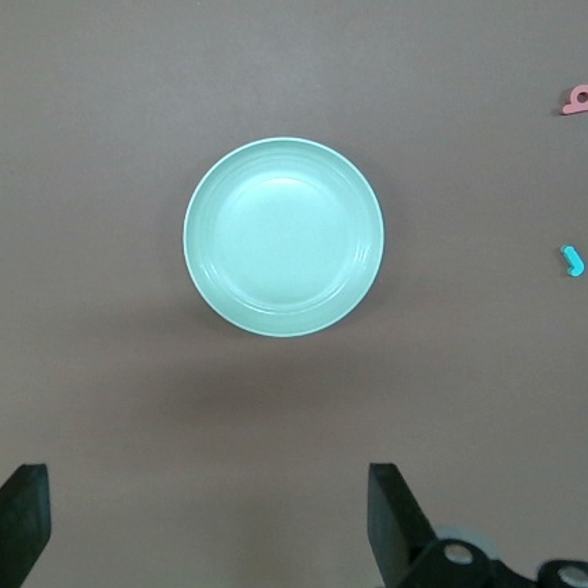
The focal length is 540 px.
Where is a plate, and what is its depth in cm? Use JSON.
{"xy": [284, 236], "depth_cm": 55.1}
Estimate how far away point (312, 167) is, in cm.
53.5
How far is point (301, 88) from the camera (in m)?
0.53
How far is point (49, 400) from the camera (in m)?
0.59
